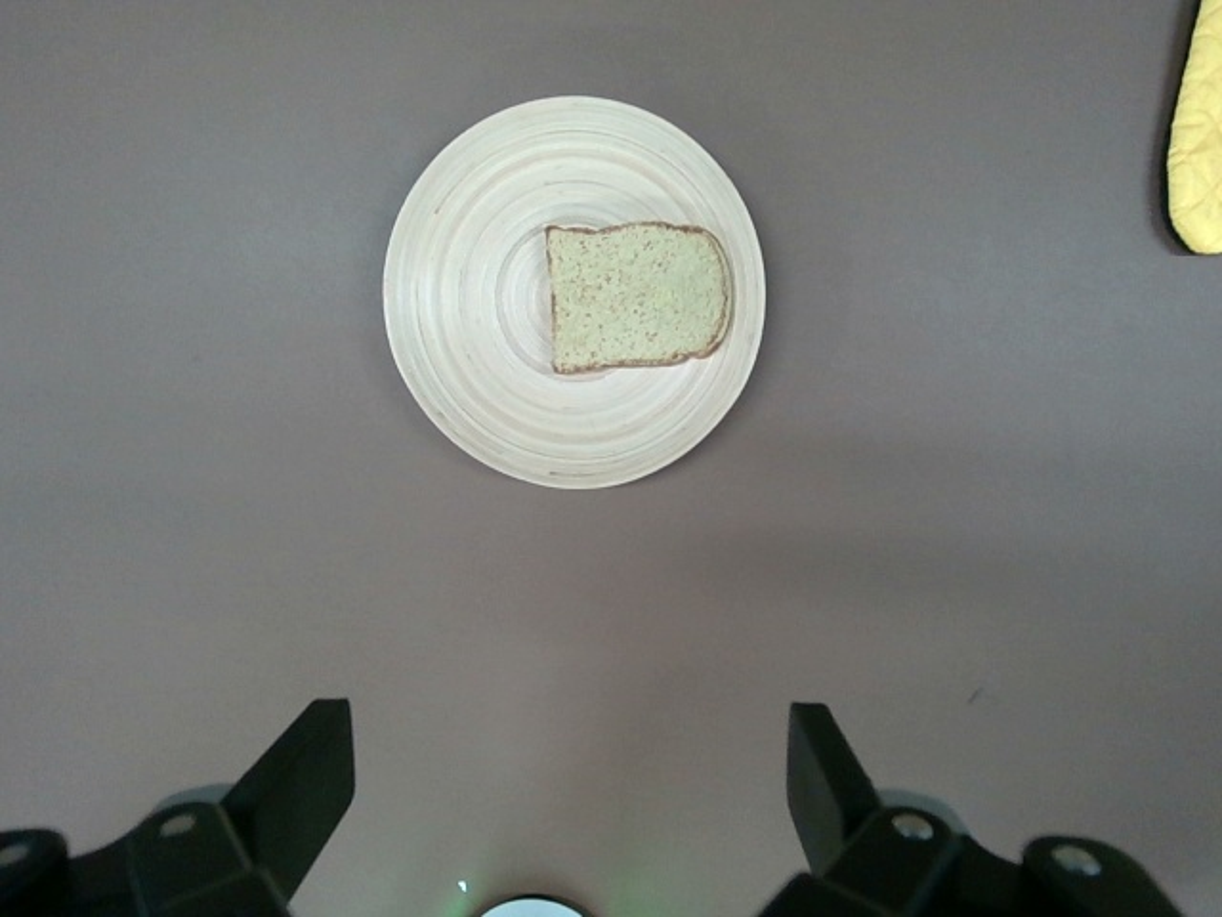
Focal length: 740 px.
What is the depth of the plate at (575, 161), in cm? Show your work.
Real size ≈ 30.7 cm
Edges: (574, 98), (574, 488)
Size in the image = 488 - 98 = 390 px
Depth = focal length × real size / size in the image = 740 × 30.7 / 390 = 58.3 cm
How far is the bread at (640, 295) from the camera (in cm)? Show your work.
Real size ≈ 14.2 cm
Edges: (553, 300), (730, 291)
Size in the image = √((730 - 553)² + (300 - 291)²) = 177 px
Depth = focal length × real size / size in the image = 740 × 14.2 / 177 = 59.4 cm
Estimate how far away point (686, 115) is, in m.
0.594
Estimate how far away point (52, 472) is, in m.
0.648
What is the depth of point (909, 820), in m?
0.105
